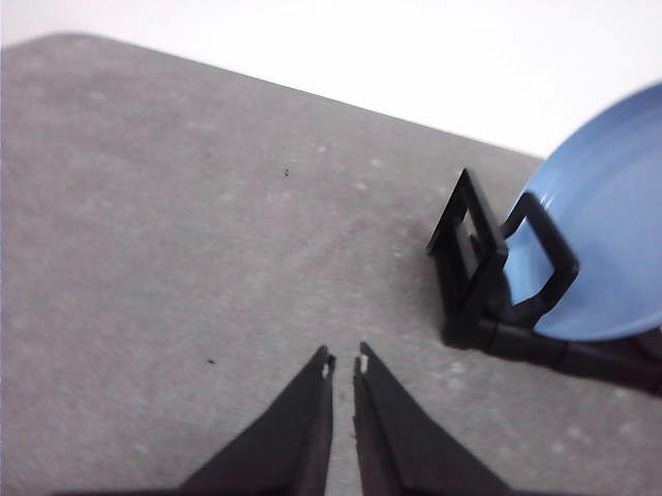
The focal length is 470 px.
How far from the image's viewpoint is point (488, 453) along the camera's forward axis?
0.253 metres

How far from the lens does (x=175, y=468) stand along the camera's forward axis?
0.662ft

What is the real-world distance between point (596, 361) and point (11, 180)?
1.400 feet

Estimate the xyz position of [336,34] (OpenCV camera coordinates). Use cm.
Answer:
(-1.1, -29.9, 66.1)

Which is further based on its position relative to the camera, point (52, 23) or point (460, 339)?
point (52, 23)

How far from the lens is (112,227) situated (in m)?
0.323

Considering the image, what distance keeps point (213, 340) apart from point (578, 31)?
64.2 centimetres

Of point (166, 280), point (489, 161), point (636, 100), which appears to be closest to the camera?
point (166, 280)

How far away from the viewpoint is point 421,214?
0.471 m

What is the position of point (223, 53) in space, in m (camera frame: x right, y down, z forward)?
(-0.175, -0.282, 0.684)

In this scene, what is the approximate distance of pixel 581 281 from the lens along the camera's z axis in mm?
336

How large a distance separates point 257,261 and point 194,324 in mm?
77

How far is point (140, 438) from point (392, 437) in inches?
6.64

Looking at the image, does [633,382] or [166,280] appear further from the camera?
[633,382]

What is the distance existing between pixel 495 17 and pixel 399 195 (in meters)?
0.327

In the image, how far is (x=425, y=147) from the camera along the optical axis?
642mm

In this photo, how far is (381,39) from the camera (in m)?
0.661

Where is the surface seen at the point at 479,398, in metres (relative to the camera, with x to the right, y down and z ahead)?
(0.081, 0.091, 0.284)

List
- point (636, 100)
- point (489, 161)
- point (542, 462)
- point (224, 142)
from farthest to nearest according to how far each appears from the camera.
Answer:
point (489, 161) > point (224, 142) > point (636, 100) > point (542, 462)

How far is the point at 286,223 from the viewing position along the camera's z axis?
0.388m

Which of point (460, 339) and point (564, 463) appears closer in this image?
point (564, 463)

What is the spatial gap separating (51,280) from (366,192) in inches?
11.43

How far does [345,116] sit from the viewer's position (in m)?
0.663
